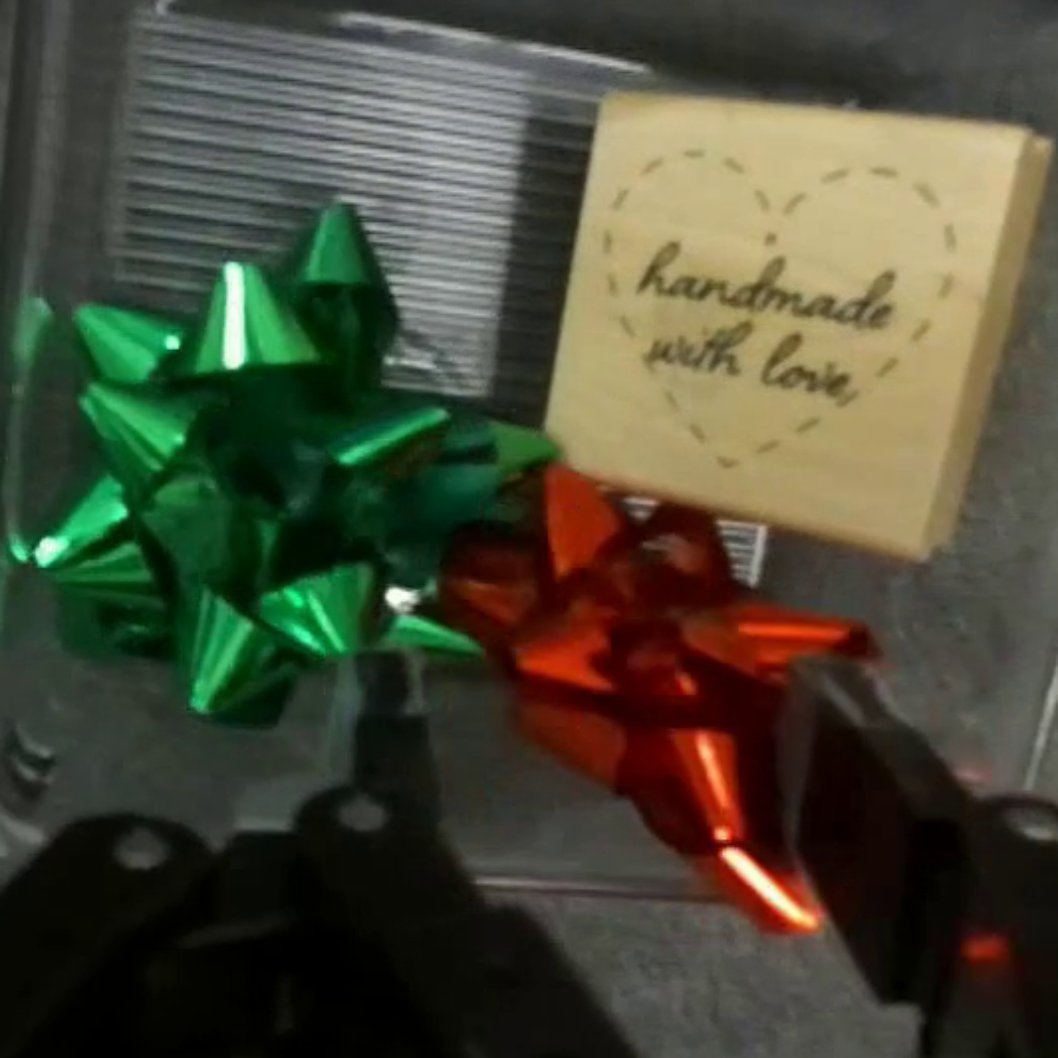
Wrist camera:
Suppose the wooden stamp block at (x=793, y=316) leans over sideways onto the shiny green ribbon bow at (x=259, y=483). Which side of the wooden stamp block at (x=793, y=316) should be propped, left or right, camera's view? -> left
For a viewer looking at a mirror reflection of this photo, which item sits on the right-hand side, the shiny red ribbon bow at (x=638, y=636) or the shiny green ribbon bow at (x=259, y=483)? -> the shiny green ribbon bow
If this image loads line by line from the bottom up, which of the shiny red ribbon bow at (x=638, y=636) or the wooden stamp block at (x=793, y=316) appears on screen first? -> the shiny red ribbon bow
